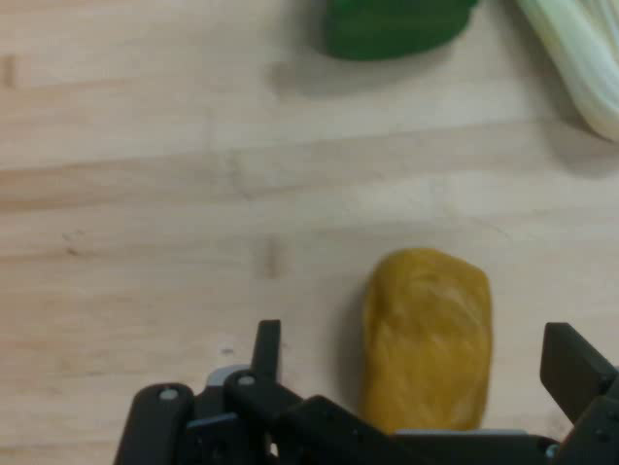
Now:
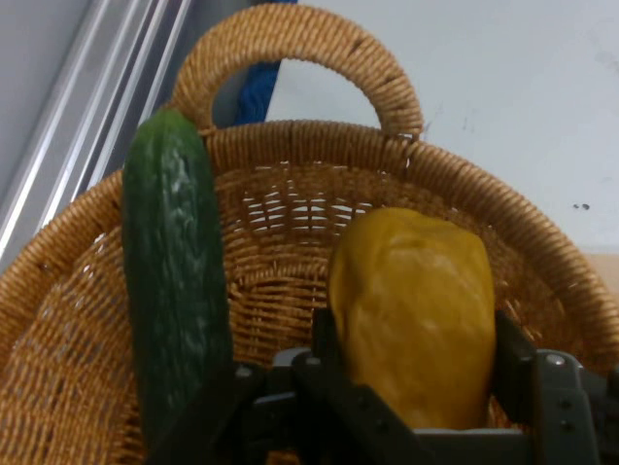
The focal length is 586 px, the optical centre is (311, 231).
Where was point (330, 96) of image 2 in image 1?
out of view
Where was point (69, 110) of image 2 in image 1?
out of view
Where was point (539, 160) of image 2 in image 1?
out of view
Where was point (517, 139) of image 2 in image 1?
out of view
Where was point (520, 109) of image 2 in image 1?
out of view
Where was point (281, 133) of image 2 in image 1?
out of view
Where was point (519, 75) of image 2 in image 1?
out of view
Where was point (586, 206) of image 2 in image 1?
out of view
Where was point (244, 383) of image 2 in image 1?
on the gripper
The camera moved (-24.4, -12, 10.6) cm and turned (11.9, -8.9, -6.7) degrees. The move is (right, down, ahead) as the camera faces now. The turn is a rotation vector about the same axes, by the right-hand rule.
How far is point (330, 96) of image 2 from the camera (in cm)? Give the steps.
Same point in image 1: out of view, so can't triangulate
Depth by eye ≈ 38.2 cm
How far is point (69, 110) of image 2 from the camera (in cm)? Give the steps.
Same point in image 1: out of view, so can't triangulate
Depth by eye ≈ 37.9 cm
